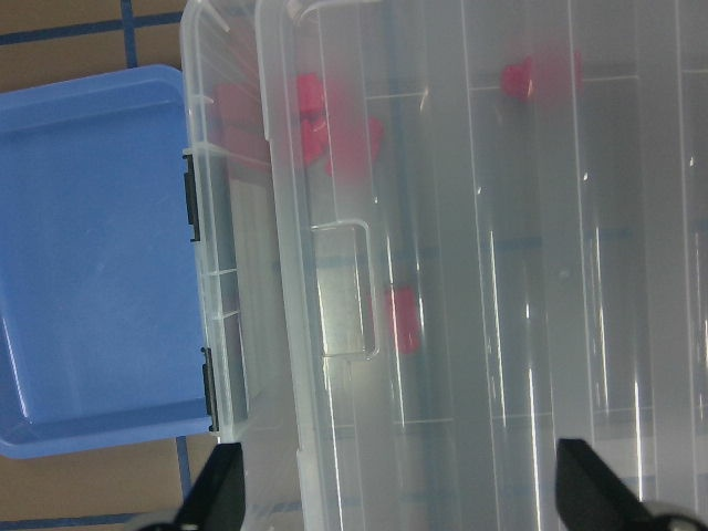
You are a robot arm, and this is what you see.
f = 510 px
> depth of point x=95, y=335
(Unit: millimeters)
493 millimeters.
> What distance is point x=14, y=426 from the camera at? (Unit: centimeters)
Maybe 49.1 centimeters.
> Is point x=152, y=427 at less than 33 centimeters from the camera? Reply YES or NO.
NO
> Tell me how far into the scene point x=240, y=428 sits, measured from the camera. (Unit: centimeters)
Around 32.9 centimeters.
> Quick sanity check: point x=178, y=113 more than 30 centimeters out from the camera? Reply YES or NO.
YES
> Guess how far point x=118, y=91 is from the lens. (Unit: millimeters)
Around 452 millimeters.
